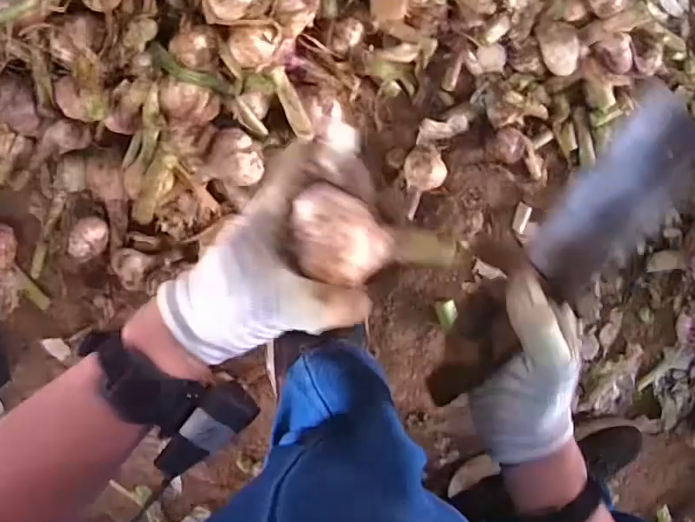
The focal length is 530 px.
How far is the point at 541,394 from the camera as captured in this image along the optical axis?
0.287 meters

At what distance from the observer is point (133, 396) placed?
0.276m

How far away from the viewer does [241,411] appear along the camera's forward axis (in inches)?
11.80

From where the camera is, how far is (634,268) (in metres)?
0.545

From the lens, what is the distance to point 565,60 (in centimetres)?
45.9

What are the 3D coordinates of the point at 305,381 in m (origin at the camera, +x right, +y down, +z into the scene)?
(-0.029, 0.092, 0.404)

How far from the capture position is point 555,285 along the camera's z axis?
30.6cm

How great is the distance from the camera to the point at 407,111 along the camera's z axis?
50.9 cm

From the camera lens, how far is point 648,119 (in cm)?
24.8

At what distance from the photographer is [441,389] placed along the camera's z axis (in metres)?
0.367
